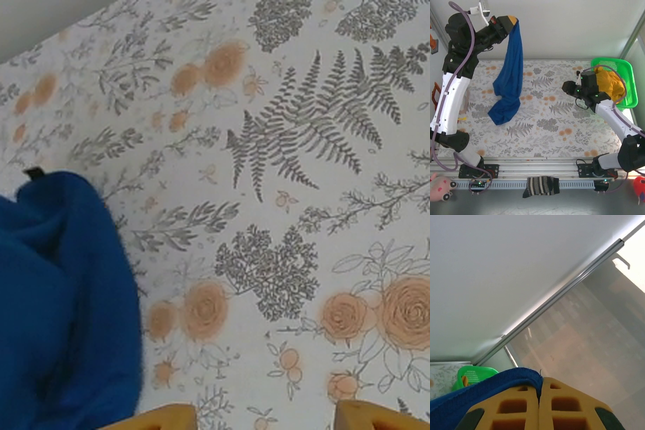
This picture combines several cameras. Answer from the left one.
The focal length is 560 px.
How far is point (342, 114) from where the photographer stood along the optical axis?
352 millimetres

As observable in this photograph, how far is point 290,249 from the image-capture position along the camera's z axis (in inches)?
13.69

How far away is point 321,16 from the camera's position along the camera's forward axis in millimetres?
389

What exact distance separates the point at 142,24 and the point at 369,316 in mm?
367

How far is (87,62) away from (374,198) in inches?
14.70

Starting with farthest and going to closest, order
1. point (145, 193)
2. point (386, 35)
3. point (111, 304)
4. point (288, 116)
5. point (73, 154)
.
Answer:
point (73, 154) → point (145, 193) → point (111, 304) → point (288, 116) → point (386, 35)

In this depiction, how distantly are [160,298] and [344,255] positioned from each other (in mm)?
151

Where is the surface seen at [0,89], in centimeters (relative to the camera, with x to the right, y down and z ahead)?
(-25.8, -15.2, 69.6)

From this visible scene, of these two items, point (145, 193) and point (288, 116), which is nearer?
point (288, 116)

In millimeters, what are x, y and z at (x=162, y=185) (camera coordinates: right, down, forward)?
(-41, -24, 447)

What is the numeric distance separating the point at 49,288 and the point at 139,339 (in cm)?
7.6

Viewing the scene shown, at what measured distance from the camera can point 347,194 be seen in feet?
1.09

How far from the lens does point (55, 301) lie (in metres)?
0.42

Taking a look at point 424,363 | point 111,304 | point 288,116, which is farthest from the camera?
point 111,304

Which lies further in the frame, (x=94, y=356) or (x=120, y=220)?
(x=120, y=220)

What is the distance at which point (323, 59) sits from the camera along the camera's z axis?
0.38m

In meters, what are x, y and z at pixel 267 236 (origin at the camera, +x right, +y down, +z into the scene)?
(0.035, 0.014, 0.362)

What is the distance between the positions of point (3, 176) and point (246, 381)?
15.99 inches

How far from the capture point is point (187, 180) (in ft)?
1.41

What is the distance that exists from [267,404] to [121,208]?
21.7 centimetres

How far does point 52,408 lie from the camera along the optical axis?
419 millimetres

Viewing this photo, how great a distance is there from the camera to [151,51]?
1.678 feet

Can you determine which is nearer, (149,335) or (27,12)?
(149,335)
